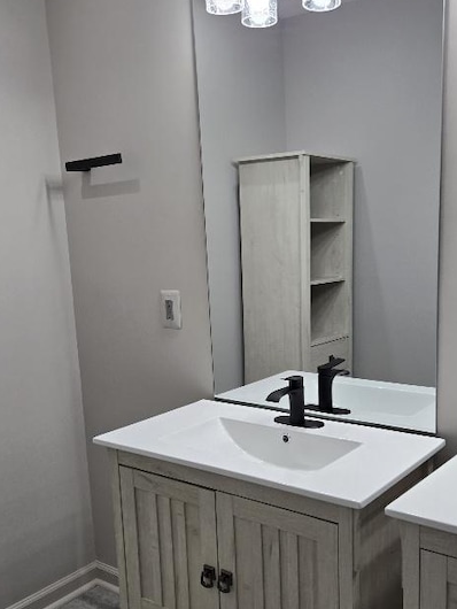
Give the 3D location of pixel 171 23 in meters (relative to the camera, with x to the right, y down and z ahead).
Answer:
(-0.17, -0.87, 2.15)

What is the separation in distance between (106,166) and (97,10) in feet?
1.65

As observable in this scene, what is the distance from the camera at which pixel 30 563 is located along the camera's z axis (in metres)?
2.47

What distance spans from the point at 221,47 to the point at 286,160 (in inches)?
16.4

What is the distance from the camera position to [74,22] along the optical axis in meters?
2.43

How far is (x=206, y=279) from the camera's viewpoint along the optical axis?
85.7 inches

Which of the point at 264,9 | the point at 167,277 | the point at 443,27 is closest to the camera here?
the point at 443,27

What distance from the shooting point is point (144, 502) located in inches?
70.0

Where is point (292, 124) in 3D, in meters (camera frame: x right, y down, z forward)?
(0.18, -0.51, 1.92)

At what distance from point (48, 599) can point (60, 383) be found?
85 centimetres

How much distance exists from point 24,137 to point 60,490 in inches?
52.5

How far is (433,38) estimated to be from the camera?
1.64 m

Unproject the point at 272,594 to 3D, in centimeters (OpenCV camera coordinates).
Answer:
(10, 69, 151)

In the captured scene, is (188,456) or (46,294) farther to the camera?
(46,294)

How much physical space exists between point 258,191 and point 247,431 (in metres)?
0.73

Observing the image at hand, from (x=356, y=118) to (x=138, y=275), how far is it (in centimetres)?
96

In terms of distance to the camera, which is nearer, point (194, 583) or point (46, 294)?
point (194, 583)

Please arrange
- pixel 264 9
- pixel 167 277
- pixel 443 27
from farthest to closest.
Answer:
1. pixel 167 277
2. pixel 264 9
3. pixel 443 27

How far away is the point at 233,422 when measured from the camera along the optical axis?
6.32ft

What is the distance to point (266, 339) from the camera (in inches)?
81.6

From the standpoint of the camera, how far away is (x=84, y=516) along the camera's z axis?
266 centimetres

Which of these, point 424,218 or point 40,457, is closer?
point 424,218

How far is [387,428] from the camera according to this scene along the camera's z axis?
5.90 ft
